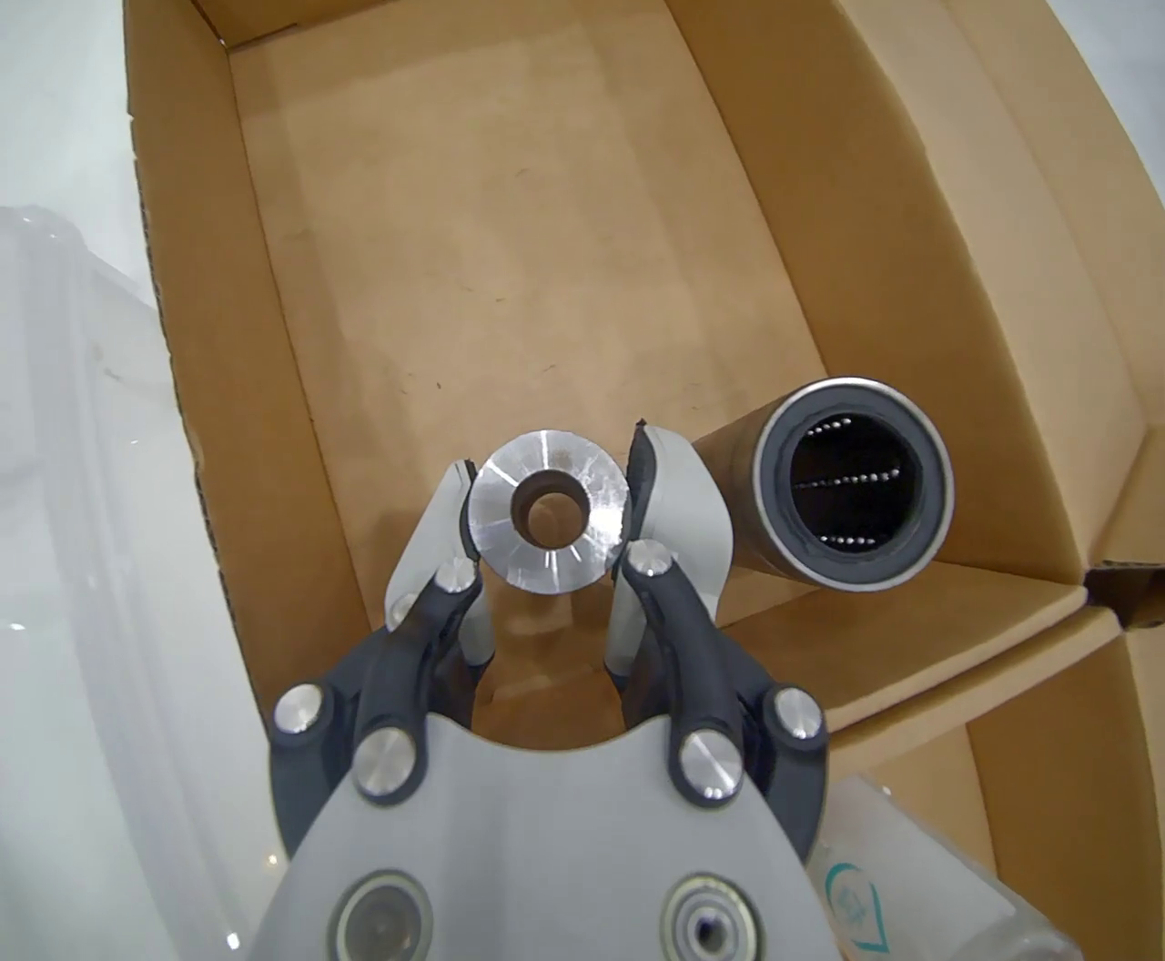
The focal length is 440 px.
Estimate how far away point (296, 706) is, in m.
0.068
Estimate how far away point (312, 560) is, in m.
0.136
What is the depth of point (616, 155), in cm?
18.1
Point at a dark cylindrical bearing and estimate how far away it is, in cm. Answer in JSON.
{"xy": [835, 481], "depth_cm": 12.3}
